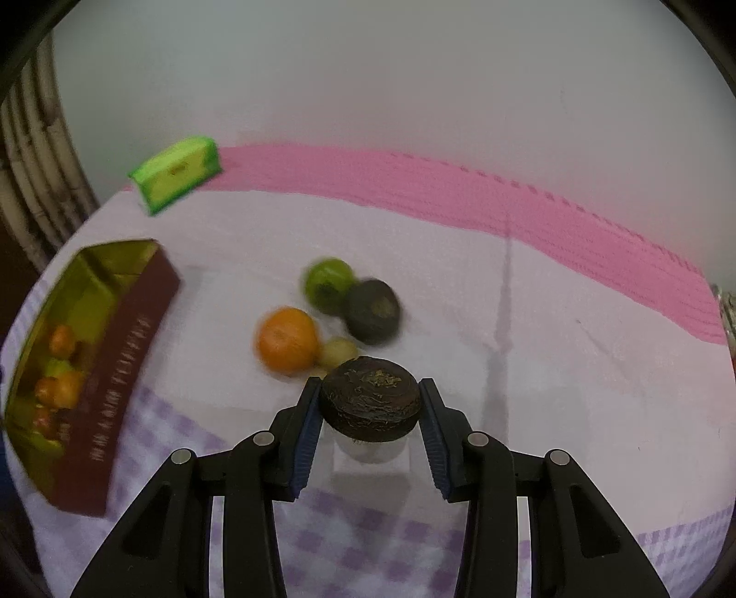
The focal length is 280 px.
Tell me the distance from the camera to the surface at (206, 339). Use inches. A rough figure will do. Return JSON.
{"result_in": 7}
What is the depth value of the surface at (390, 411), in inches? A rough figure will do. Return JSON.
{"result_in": 4}
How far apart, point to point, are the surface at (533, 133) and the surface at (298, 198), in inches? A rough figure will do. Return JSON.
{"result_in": 12}
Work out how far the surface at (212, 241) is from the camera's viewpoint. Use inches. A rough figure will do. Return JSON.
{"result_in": 10}
